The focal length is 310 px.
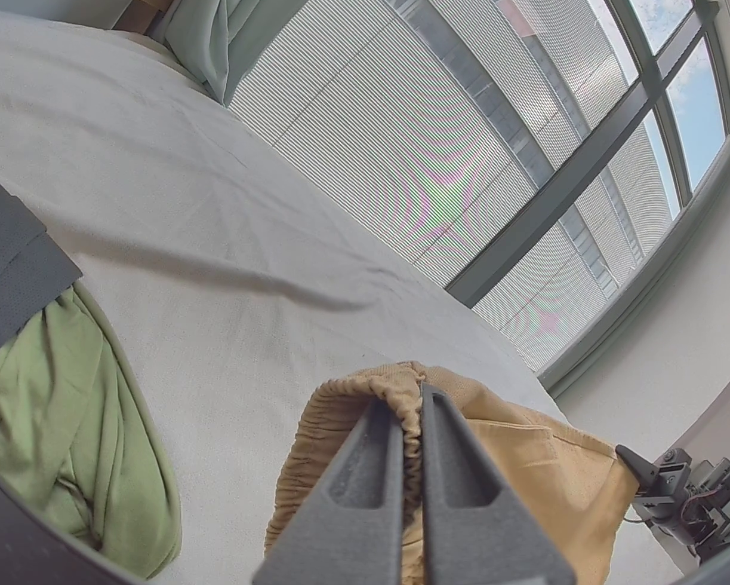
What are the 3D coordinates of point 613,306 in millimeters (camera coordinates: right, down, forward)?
(1529, 153, 1573)

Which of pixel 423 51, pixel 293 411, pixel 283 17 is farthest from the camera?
pixel 423 51

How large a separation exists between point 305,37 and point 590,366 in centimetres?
228.2

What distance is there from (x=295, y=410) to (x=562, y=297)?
1.724 meters

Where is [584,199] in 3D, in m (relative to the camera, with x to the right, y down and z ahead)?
(1.076, -0.421, 1.233)

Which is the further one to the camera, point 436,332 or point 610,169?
point 610,169

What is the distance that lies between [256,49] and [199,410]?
0.938 m

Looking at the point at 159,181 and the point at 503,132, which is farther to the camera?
the point at 503,132

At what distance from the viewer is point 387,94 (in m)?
0.911

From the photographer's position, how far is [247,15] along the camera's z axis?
2.033 feet

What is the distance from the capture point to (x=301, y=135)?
94.3cm

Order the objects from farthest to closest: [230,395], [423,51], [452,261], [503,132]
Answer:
[452,261]
[503,132]
[423,51]
[230,395]

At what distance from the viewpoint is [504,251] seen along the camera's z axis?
4.366 ft

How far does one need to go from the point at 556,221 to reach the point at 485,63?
786mm

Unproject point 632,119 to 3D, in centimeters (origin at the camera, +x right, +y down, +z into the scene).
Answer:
(130.0, -79.0, 99.9)

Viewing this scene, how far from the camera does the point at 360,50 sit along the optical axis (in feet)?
2.655

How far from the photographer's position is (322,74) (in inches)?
32.99

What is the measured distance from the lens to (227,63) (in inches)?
26.83

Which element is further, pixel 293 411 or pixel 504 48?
pixel 504 48

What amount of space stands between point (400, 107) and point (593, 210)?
113.1cm

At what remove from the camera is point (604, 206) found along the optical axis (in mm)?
1280

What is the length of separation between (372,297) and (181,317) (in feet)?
1.331

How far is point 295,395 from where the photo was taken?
0.939ft
